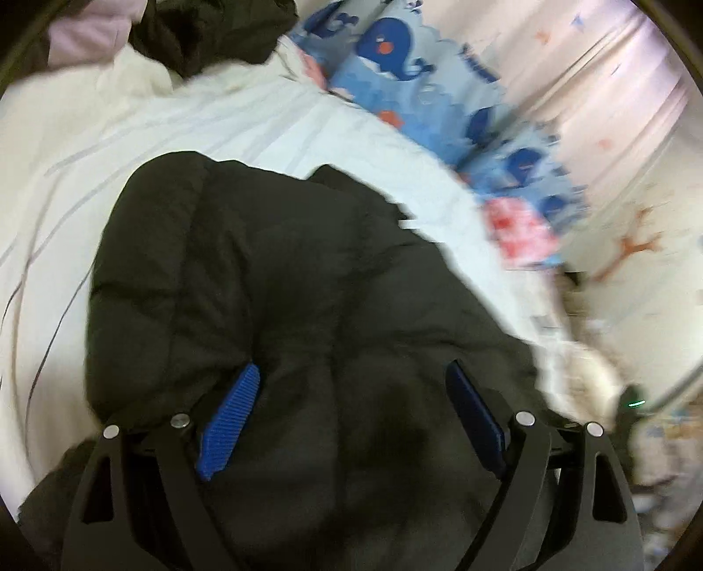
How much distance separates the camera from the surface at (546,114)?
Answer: About 712 mm.
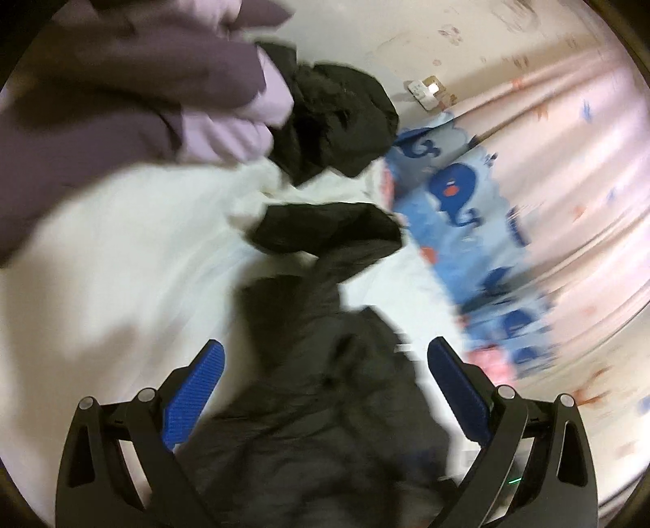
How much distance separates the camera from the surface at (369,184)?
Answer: About 814 mm.
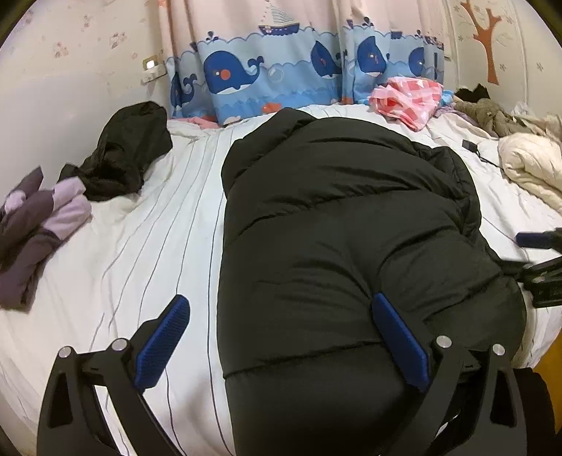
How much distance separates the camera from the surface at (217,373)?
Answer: About 186 mm.
